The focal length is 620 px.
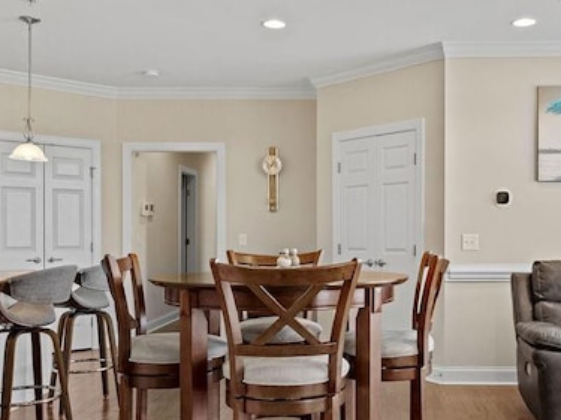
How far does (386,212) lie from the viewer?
17.2 feet

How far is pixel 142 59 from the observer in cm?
544

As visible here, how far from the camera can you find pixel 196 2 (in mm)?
4045

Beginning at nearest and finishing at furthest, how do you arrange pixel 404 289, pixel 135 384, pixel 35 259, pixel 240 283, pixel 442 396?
pixel 240 283, pixel 135 384, pixel 442 396, pixel 404 289, pixel 35 259

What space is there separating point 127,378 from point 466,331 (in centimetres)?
300

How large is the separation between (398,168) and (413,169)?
0.52 feet

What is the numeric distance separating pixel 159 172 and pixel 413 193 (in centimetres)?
338

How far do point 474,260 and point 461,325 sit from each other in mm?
508

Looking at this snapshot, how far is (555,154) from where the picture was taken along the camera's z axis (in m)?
4.60

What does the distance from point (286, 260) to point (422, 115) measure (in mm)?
2600

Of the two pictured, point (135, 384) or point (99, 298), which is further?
point (99, 298)

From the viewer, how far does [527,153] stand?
4679 mm

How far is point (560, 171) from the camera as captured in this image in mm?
4591

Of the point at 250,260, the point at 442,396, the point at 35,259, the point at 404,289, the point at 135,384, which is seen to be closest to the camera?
the point at 135,384

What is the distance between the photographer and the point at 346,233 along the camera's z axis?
560 centimetres

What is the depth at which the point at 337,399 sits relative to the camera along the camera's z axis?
2.15 metres

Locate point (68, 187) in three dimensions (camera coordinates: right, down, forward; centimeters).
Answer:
(-203, -21, 633)

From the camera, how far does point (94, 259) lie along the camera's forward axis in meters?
6.40

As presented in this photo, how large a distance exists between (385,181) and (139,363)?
3.27 m

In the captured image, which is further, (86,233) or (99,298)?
(86,233)

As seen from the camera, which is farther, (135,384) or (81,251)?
(81,251)

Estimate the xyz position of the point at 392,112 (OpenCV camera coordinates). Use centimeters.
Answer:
(95, -82, 522)

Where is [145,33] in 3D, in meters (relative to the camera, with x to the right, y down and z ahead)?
(-0.97, -1.29, 4.73)
